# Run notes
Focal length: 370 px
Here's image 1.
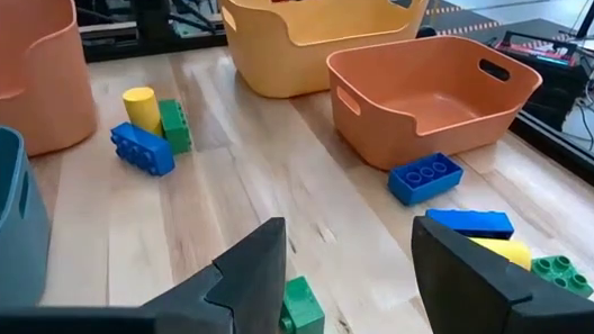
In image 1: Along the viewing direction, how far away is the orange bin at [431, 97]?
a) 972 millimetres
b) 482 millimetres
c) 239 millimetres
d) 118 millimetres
b) 482 millimetres
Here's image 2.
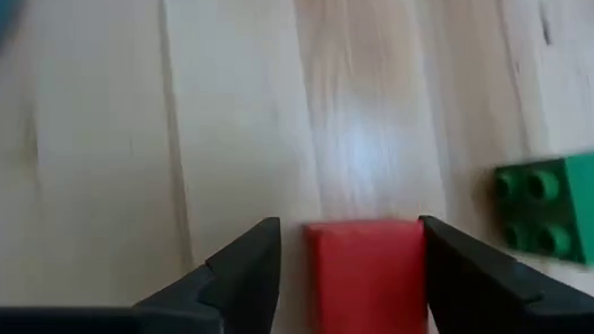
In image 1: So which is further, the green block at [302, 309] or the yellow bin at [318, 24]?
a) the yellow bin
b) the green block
a) the yellow bin
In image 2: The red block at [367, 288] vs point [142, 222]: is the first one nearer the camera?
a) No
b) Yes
b) Yes
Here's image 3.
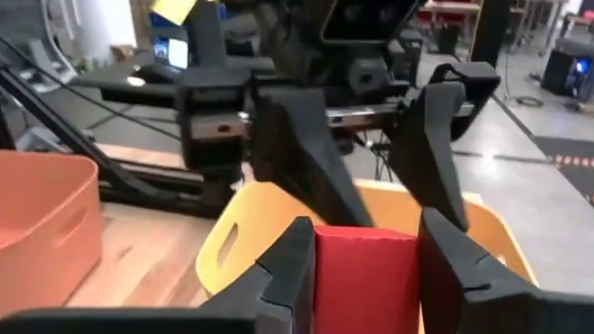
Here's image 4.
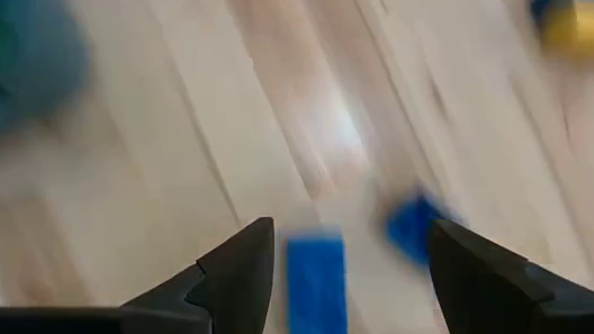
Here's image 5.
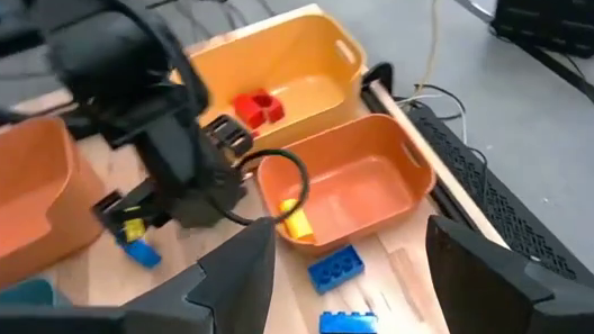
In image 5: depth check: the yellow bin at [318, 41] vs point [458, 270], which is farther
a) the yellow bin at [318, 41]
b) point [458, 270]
a) the yellow bin at [318, 41]
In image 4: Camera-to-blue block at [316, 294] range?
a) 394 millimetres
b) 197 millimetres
b) 197 millimetres
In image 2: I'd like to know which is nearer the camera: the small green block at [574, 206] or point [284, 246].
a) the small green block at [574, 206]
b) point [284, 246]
a) the small green block at [574, 206]
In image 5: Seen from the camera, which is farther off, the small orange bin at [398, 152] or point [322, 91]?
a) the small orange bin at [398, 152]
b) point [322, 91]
b) point [322, 91]
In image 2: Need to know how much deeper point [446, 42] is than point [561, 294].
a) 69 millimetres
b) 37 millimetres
a) 69 millimetres
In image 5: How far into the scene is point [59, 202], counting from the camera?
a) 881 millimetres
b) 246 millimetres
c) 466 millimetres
c) 466 millimetres
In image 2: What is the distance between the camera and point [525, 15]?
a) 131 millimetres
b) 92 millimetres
a) 131 millimetres
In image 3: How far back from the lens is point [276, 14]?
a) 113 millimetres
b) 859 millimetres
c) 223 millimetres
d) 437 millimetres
c) 223 millimetres
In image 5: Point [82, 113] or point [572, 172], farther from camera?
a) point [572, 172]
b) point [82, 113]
a) point [572, 172]
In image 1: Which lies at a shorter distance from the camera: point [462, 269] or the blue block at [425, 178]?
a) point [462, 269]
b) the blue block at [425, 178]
a) point [462, 269]
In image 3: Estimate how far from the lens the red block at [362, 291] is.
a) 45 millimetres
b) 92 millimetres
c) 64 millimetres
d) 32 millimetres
b) 92 millimetres
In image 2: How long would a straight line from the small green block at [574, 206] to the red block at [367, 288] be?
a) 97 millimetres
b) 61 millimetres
b) 61 millimetres
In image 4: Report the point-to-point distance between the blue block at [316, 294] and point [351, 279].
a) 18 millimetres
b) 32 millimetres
b) 32 millimetres
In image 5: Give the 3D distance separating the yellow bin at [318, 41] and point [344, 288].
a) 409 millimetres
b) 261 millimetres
a) 409 millimetres
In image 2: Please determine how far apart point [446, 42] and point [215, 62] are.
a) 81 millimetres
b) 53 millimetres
a) 81 millimetres
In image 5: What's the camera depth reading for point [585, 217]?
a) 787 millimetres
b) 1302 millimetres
b) 1302 millimetres
